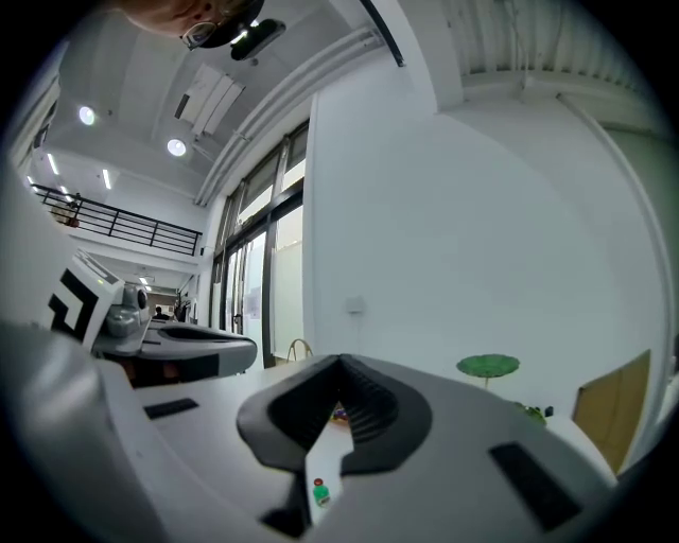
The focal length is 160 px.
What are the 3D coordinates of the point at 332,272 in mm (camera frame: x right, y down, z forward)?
(-55, -11, 953)

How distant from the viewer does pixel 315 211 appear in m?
1.128

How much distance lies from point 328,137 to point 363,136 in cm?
44.1

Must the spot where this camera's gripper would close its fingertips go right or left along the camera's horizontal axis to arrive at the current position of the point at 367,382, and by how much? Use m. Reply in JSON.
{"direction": "right", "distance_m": 0.020}

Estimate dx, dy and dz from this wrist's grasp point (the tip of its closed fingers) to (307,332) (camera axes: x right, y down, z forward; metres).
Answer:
(-0.211, 0.315, 0.852)

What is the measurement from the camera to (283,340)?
1569mm

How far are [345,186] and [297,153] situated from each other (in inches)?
79.89

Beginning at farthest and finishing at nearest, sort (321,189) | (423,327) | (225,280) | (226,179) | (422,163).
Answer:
(226,179), (225,280), (321,189), (422,163), (423,327)

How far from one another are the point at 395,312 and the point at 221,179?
5.166 m

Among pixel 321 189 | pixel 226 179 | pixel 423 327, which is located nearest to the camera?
pixel 423 327

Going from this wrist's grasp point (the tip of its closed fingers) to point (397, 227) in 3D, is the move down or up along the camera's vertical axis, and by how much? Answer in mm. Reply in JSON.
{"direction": "up", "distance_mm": 290}

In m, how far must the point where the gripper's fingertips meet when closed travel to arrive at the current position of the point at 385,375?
0.045

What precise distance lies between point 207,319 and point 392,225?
4145mm

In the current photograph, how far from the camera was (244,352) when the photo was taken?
127 mm

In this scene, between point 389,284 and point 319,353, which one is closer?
point 389,284

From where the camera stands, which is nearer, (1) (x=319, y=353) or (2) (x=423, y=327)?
(2) (x=423, y=327)

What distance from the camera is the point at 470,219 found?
58.9 centimetres

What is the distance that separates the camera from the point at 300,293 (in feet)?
4.994

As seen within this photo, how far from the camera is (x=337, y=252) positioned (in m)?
0.953

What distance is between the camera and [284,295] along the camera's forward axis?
1.656 meters

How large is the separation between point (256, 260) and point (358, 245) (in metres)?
1.797

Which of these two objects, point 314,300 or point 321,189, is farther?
point 321,189

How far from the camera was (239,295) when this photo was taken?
221.3 cm

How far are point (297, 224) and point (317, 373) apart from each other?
1861 millimetres

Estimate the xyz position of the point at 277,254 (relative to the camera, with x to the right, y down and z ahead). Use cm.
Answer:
(-78.2, -24.2, 185.9)

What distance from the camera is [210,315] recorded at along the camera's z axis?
9.871 ft

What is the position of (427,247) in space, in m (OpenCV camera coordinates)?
(0.393, -0.121, 0.684)
